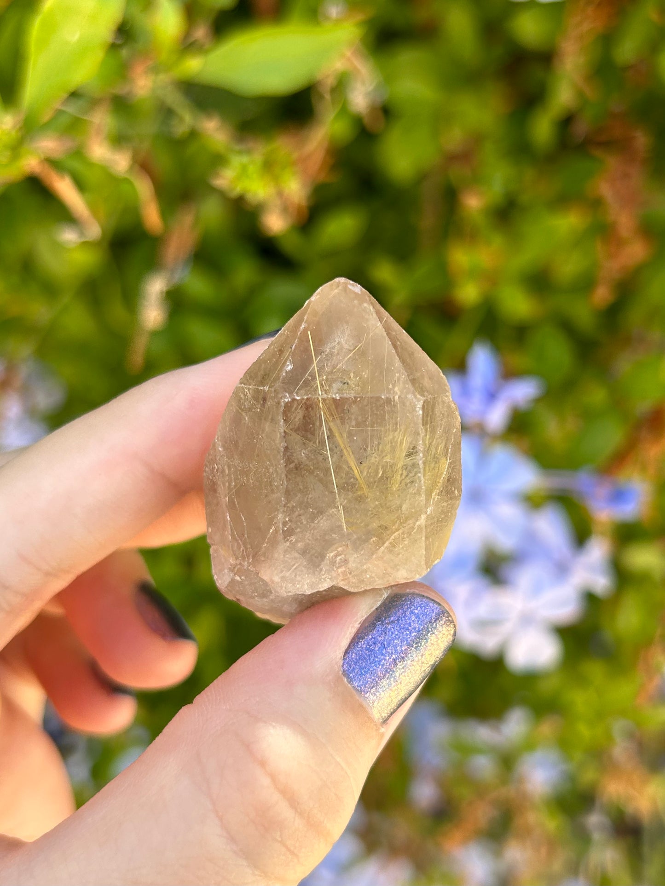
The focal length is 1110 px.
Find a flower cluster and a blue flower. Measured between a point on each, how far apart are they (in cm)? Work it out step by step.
Flower cluster: pixel (517, 536), depth ≈ 26.0 cm
Blue flower: pixel (492, 496), depth ≈ 25.9 cm
Gap in the image plane ≈ 1.1 cm
Depth gap = 26.0 - 25.9 = 0.1 cm
Total distance = sqrt(gap in the image plane^2 + depth gap^2) = sqrt(1.1^2 + 0.1^2) = 1.1 cm
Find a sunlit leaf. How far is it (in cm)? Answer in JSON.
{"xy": [275, 58], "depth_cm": 21.8}
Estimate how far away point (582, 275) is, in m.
0.284
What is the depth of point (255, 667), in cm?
19.6
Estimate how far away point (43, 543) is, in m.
0.210
